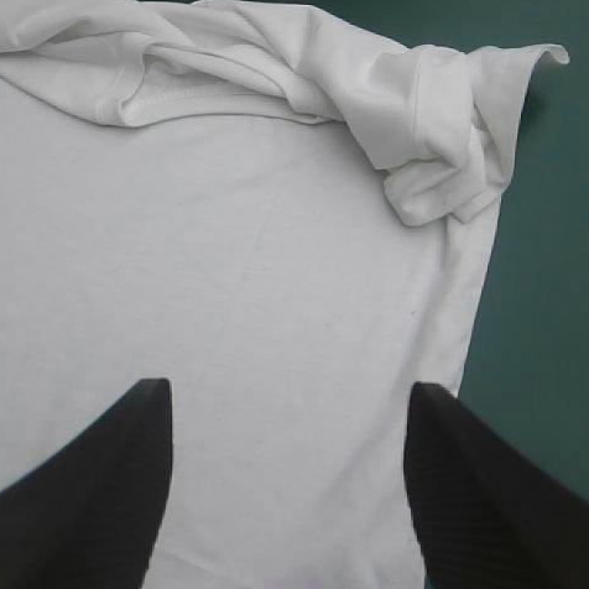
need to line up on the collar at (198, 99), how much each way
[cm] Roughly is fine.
left: 7 / up: 2

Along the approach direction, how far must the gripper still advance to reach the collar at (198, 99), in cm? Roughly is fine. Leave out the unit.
39

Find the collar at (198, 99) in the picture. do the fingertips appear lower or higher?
lower

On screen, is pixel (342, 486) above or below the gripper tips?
below

